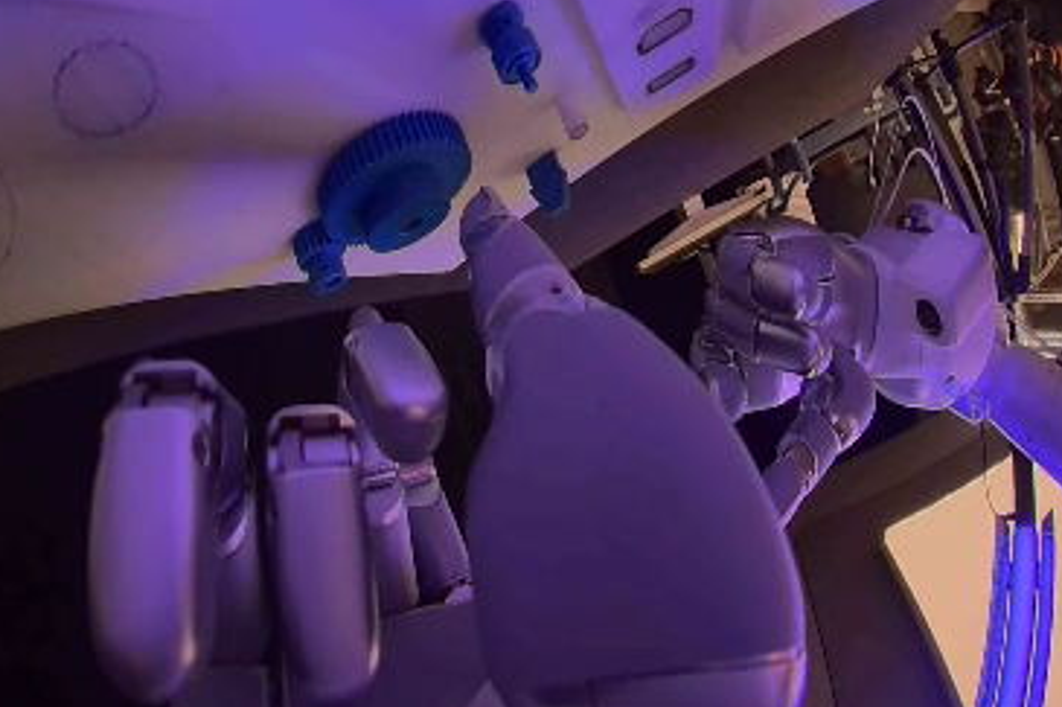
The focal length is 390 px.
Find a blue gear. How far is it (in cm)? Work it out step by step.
Location: (402, 176)
Endpoints: (327, 228), (465, 136)
Size in pixels = √((465 - 327)² + (228 - 136)²) = 166 px
Physical size ≈ 5.7 cm
Distance = focal length × physical size / size in pixels = 390 × 5.7 / 166 = 13.4 cm
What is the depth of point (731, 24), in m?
0.122
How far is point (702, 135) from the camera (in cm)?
27.0
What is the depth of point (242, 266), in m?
0.146
